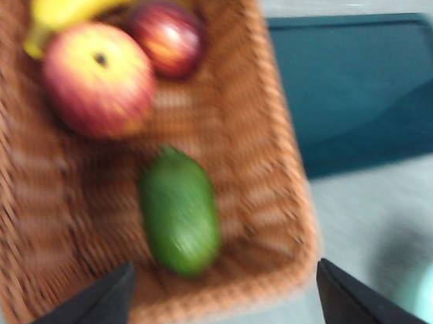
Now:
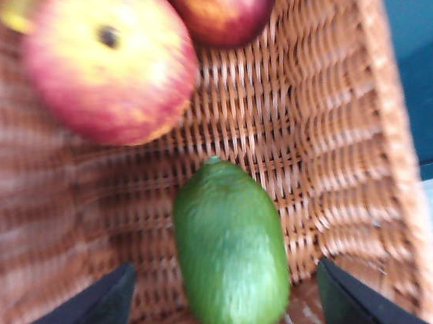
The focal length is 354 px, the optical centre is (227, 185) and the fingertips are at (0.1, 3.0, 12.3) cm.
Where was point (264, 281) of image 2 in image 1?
[202, 225]
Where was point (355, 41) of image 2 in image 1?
[256, 77]
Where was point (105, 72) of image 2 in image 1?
[97, 79]
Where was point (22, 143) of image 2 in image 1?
[31, 133]
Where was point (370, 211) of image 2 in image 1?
[273, 189]
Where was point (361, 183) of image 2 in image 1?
[265, 170]
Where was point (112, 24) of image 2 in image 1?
[103, 52]
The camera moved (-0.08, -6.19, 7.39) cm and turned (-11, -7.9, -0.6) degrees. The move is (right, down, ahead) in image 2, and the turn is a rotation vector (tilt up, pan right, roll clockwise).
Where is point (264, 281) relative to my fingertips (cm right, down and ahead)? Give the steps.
Same point in image 1: (202, 225)
Lens distortion: small
Corrected for the turn = (202, 225) rotated by (11, 7.9, 0.6) degrees = (251, 157)
Disparity in y = 157 - 281 = -124 px
Pixels from centre = 157 - 185 = -28 px
Depth = (focal length · move down - pixels from centre · move ahead) / disparity = (354 · (-6.19) - (-28) · 7.39) / (-124) = (-2191.26 - (-206.92)) / (-124) = -1984.34 / (-124) = 16.0 cm
Right of the camera = (x - centre x) · depth / focal length = (264 - 227) · 16.0 / 354 = 1.7 cm
Down from the camera = (y - centre y) · depth / focal length = (281 - 185) · 16.0 / 354 = 4.3 cm
From the fingertips = (right, down, depth) - fingertips = (1.7, 4.3, 16.0) - (0.1, 3.0, 12.3) = (1.6, 1.3, 3.7) cm
Between the fingers? no
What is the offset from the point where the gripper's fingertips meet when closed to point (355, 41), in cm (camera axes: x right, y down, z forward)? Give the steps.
Same point in image 1: (256, 77)
Lens distortion: small
Corrected for the turn = (256, 77) rotated by (11, 7.9, 0.6) degrees = (312, -6)
Disparity in y = -6 - 41 = -47 px
Pixels from centre = -6 - 185 = -191 px
Depth = (focal length · move down - pixels from centre · move ahead) / disparity = (354 · (-6.19) - (-191) · 7.39) / (-47) = (-2191.26 - (-1411.49)) / (-47) = -779.77 / (-47) = 16.6 cm
Right of the camera = (x - centre x) · depth / focal length = (355 - 227) · 16.6 / 354 = 6.0 cm
Down from the camera = (y - centre y) · depth / focal length = (41 - 185) · 16.6 / 354 = -6.8 cm
From the fingertips = (right, down, depth) - fingertips = (6.0, -6.8, 16.6) - (0.1, 3.0, 12.3) = (5.9, -9.8, 4.3) cm
Between the fingers? no
